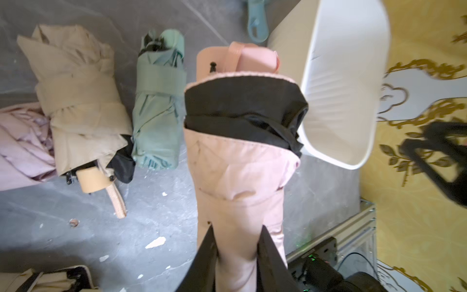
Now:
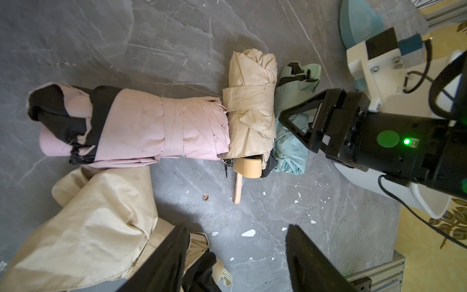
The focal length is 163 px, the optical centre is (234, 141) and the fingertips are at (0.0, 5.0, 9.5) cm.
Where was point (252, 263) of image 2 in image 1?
[172, 272]
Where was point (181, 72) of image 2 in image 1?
out of view
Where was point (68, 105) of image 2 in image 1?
out of view
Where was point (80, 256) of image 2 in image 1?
out of view
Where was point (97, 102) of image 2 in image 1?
out of view
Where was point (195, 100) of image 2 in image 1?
out of view
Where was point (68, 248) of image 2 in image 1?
out of view
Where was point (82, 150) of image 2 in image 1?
out of view
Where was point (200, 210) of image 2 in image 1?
[70, 240]
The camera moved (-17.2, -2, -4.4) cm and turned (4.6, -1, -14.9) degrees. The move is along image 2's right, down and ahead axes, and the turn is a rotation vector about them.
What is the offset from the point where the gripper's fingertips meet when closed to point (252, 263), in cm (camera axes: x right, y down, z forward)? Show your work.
Match in image 1: (172, 272)
Lens distortion: small
With the camera's turn undone = (172, 272) rotated by (-4.6, 1, 14.9) degrees = (136, 272)
Disparity in x = 136 - 252 = -116 px
Pixels from centre = 136 - 234 = -98 px
Depth = (focal length × move right - pixels from centre × move ahead) / disparity = (163 × (-17.2) - (-98) × (-4.4)) / (-116) = (-2803.6 - 431.2) / (-116) = -3234.8 / (-116) = 27.9 cm
Right of the camera ≈ 3.1 cm
Down from the camera ≈ 19.6 cm
Offset = (right, down, depth) - fingertips = (3.1, 19.6, 27.9) - (0.0, 5.0, 9.5) = (3.1, 14.6, 18.4) cm
Would the fingertips close on that exact spot? no
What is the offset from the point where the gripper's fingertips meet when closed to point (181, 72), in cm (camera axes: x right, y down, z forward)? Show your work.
Match in image 1: out of view, so can't triangulate
Depth by eye ≈ 21.7 cm
Right of the camera ≈ -7.1 cm
Down from the camera ≈ -8.7 cm
Offset = (right, down, depth) - fingertips = (-7.1, -8.7, 21.7) - (0.0, 5.0, 9.5) = (-7.1, -13.7, 12.2) cm
Would the fingertips close on that exact spot? no
